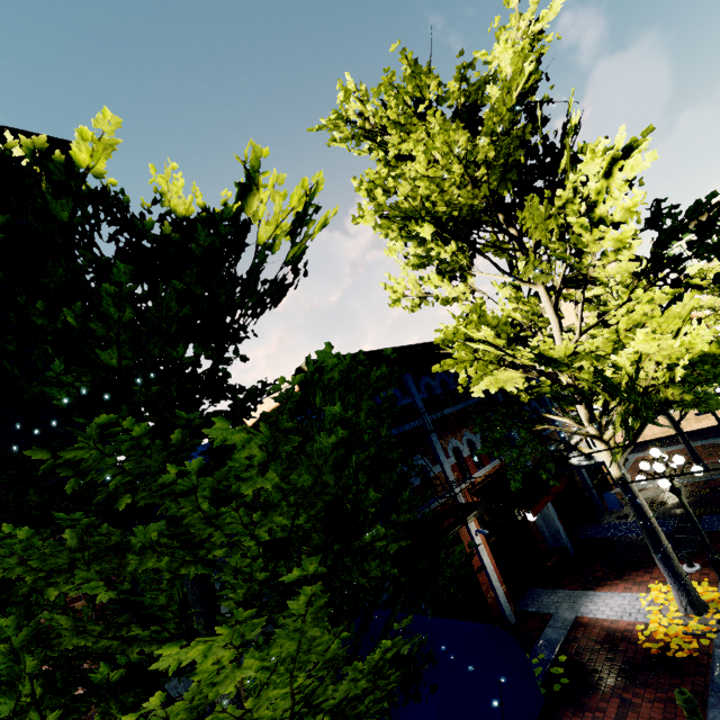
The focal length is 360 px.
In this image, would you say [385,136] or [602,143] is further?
[385,136]

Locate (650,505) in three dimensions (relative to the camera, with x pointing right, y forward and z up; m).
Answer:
(12.26, 15.17, -6.14)

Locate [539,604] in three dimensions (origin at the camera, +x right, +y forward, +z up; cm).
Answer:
(572, 1148, -781)

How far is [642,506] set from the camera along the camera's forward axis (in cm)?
904

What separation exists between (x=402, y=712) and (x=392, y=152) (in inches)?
447

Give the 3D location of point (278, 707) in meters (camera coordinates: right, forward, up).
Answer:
(-0.49, 2.15, -2.07)

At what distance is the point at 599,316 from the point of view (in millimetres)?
9398

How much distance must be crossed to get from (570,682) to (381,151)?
1476cm

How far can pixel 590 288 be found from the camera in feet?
57.8

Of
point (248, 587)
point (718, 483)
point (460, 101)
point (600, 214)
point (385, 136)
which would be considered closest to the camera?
point (248, 587)

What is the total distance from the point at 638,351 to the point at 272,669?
29.7ft

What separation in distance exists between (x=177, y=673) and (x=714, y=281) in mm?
11063

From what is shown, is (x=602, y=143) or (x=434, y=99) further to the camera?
(x=434, y=99)

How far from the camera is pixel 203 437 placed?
4742mm

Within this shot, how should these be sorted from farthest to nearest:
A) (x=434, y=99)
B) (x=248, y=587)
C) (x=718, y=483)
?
(x=718, y=483) → (x=434, y=99) → (x=248, y=587)

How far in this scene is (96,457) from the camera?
6.24 feet

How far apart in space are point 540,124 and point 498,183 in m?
1.91

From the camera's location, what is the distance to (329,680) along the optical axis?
2.28 meters

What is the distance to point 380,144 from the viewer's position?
10.6 meters

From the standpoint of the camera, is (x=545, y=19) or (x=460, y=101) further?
(x=545, y=19)

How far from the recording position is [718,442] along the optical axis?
19.4m

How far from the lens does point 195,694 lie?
1827 mm

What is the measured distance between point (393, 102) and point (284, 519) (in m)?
10.5
